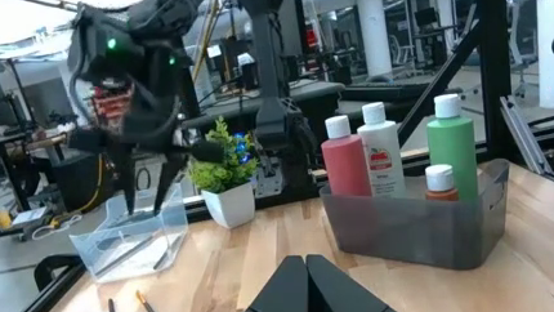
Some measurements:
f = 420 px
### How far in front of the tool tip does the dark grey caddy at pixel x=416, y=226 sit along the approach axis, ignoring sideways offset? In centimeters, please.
32

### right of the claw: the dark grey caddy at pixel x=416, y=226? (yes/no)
yes

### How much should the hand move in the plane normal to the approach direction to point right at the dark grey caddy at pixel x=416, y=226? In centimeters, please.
15 right; 13 down

